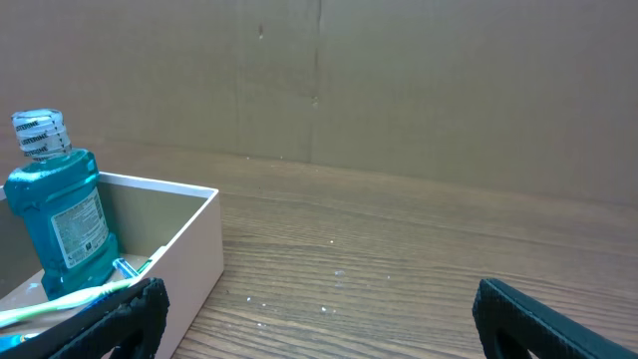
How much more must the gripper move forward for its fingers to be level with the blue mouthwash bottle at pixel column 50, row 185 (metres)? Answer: approximately 0.16 metres
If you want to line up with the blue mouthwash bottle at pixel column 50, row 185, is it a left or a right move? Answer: left
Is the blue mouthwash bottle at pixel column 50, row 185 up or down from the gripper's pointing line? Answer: down
